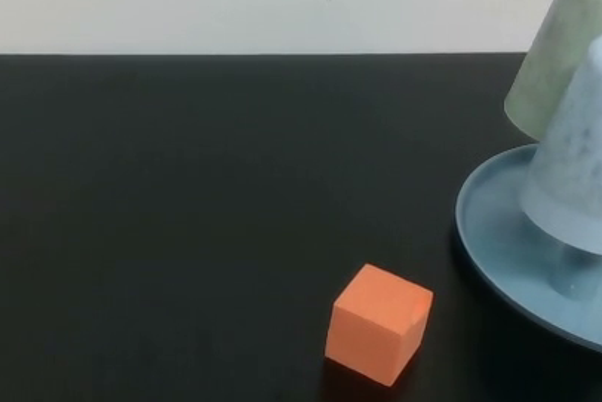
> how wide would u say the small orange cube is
Approximately 4.8 centimeters.
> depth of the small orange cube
Approximately 42.4 centimeters.
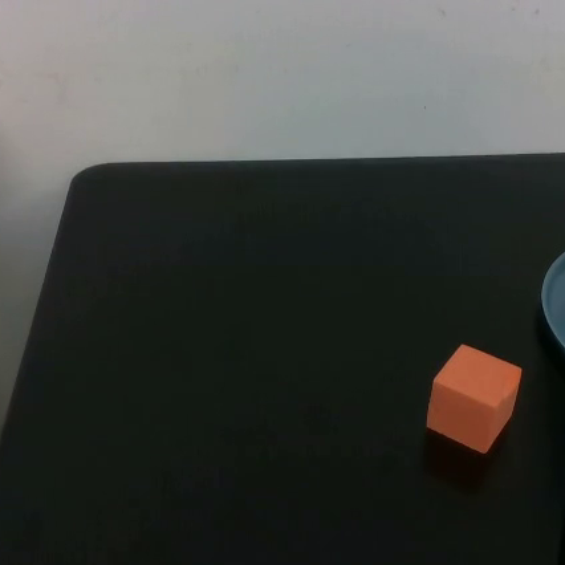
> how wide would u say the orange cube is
Approximately 4.8 centimeters.
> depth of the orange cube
Approximately 42.4 centimeters.
